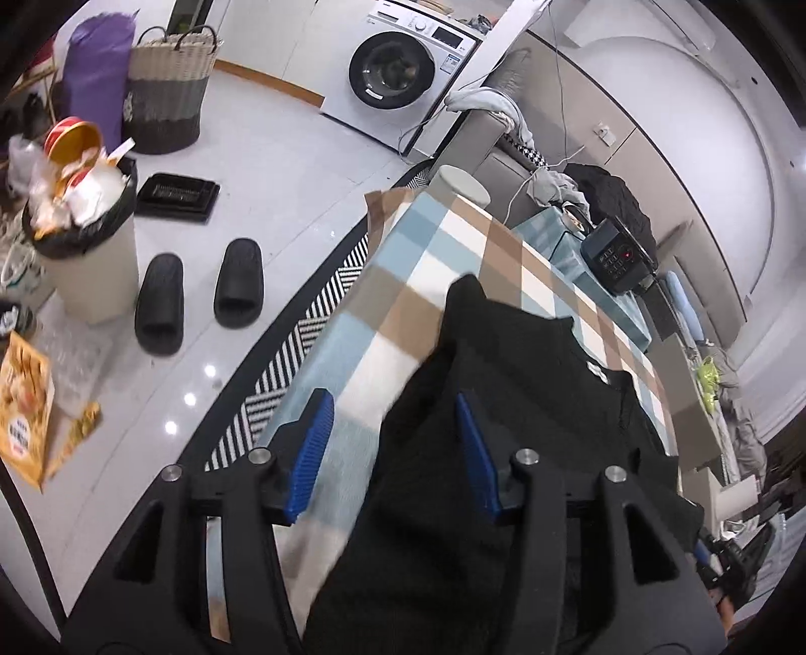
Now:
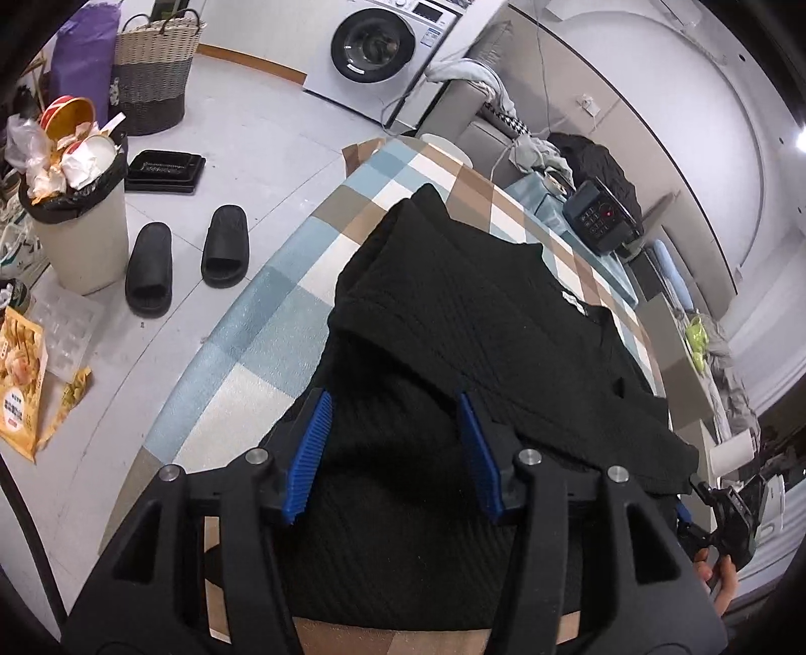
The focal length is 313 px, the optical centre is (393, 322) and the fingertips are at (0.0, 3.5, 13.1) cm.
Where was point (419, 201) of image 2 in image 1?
[461, 294]
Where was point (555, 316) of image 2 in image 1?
[581, 394]
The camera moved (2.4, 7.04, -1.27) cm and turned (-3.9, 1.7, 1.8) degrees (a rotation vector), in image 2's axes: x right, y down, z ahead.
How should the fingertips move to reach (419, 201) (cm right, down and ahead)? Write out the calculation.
Match in image 1: (461, 294)
Lens distortion: too large to triangulate
Depth ~ 28.4 cm
Right of the camera ~ 2.4 cm
Down from the camera ~ -11.6 cm
Offset = (right, down, depth) - fingertips = (2.4, -11.6, 28.4) - (0.0, 3.5, 13.1) = (2.4, -15.1, 15.3) cm
Would closing now pinch that exact spot? no
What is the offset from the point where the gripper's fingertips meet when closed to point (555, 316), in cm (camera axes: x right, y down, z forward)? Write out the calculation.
Match in image 1: (581, 394)
Lens distortion: too large to triangulate
Depth ~ 30.4 cm
Right of the camera ~ 17.4 cm
Down from the camera ~ -0.6 cm
Offset = (right, down, depth) - fingertips = (17.4, -0.6, 30.4) - (0.0, 3.5, 13.1) = (17.4, -4.1, 17.3) cm
Would closing now pinch that exact spot? no
